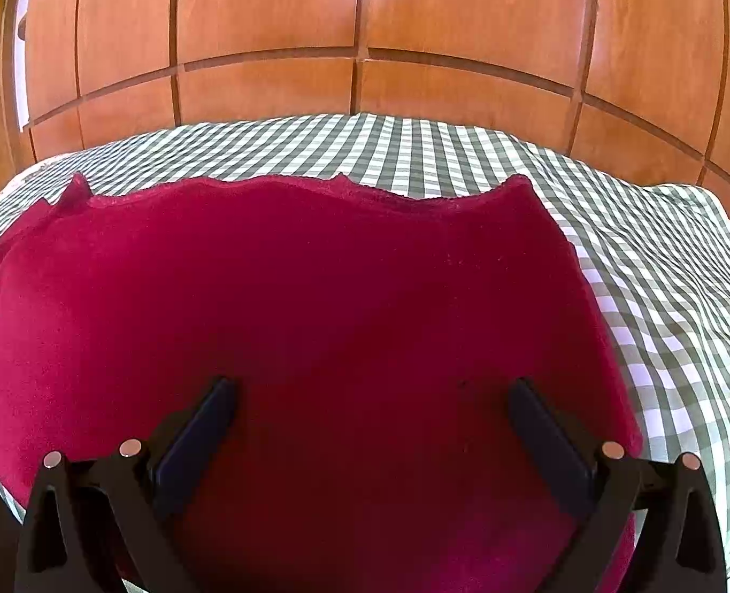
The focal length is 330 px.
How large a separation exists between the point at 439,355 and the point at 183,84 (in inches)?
27.88

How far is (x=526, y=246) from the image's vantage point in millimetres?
161

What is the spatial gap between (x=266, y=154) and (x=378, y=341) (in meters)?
0.328

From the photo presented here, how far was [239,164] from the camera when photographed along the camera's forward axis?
0.334 metres

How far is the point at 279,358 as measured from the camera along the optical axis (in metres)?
0.122

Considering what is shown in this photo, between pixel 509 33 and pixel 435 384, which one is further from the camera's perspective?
pixel 509 33

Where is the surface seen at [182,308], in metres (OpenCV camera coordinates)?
(-0.082, 0.006, 0.132)

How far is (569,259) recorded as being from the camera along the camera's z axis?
0.490ft

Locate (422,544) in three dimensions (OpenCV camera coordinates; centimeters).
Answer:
(1.7, 7.6, 7.9)

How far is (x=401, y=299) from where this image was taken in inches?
5.55

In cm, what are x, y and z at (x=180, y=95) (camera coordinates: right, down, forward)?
(-38.4, -41.1, 50.9)

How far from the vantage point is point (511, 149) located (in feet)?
1.222

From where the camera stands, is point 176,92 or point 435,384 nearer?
point 435,384

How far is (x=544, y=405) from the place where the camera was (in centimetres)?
8.7

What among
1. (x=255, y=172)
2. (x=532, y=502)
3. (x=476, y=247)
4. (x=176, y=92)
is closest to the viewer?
(x=532, y=502)

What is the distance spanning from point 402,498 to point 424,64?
0.559 metres

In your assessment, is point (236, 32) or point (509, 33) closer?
point (509, 33)

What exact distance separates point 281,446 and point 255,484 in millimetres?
16

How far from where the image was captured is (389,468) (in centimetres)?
9.7

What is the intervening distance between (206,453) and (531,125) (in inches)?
23.78

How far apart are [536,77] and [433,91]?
181 millimetres

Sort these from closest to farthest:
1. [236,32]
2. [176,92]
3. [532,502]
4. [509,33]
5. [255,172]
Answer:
1. [532,502]
2. [255,172]
3. [509,33]
4. [236,32]
5. [176,92]

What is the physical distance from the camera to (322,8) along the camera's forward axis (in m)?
0.382
